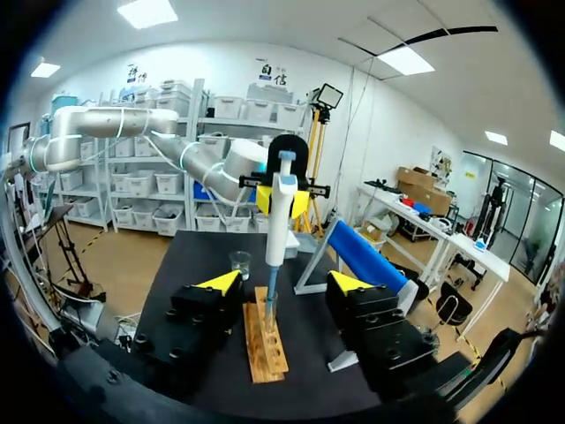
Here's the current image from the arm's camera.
The distance from the test tube at (x=268, y=324) to the spot at (x=248, y=276) is 30.9cm.
The distance from the spot at (x=143, y=129) to the spot at (x=372, y=184) is 251.9cm.
The distance from the spot at (x=386, y=275) to the spot at (x=333, y=102) is 178.1cm.
The distance from the spot at (x=284, y=120) to the spot at (x=262, y=144) is 35.3cm.
Between the spot at (x=372, y=184) and the test tube at (x=268, y=324), the one that lies farther from the camera is the spot at (x=372, y=184).
Relative to the spot at (x=248, y=276), the spot at (x=262, y=144) is further back by 116.3cm.
The camera is separated from the spot at (x=284, y=120) by 179.4cm.
From the lens, the spot at (x=333, y=102) is about 160.7cm away.
